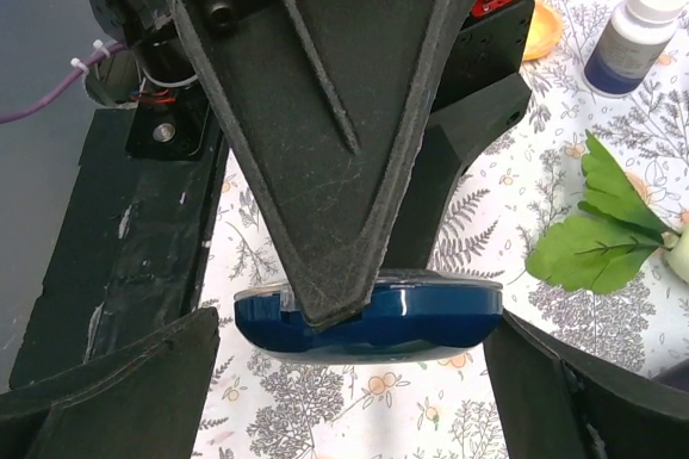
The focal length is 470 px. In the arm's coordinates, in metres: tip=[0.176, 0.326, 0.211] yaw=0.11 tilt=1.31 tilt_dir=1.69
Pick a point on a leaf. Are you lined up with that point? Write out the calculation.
Leaf: pixel (596, 255)
Where the gripper would land if it went straight down: (350, 318)
Error right in the image ≈ 0.176 m
Error up in the image ≈ 0.105 m
Image right, in the arm's axes = (cos(yaw), sin(yaw)) = (cos(0.11), sin(0.11)) = (0.994, 0.110)
Image up, in the arm's axes = (-sin(yaw), cos(yaw)) = (-0.110, 0.994)
Move = error right · image right + error up · image up = 0.176 · (0.994, 0.110) + 0.105 · (-0.110, 0.994) = (0.163, 0.124) m
Target = tip + move = (0.176, 0.326) + (0.163, 0.124) = (0.339, 0.450) m
Distance to move = √(0.163² + 0.124²) = 0.205 m
Lined up (within 0.02 m)? 0.205 ≥ 0.02, so no
